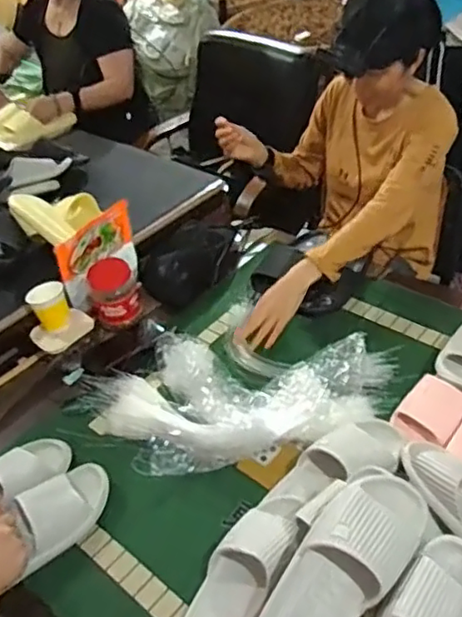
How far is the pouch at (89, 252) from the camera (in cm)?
128.0
